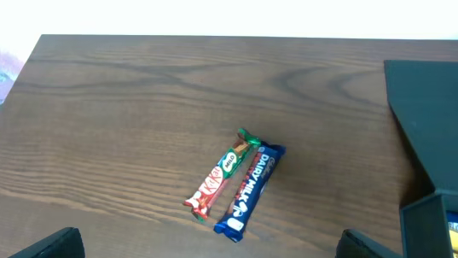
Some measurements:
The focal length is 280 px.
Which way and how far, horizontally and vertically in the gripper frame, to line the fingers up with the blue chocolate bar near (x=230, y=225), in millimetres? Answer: Right by 31 mm / down by 175 mm.
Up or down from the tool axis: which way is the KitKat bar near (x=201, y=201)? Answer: Down.
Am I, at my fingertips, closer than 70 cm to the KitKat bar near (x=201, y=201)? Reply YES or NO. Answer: YES.
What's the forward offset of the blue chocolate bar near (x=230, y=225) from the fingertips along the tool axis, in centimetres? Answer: Roughly 20.1 cm.
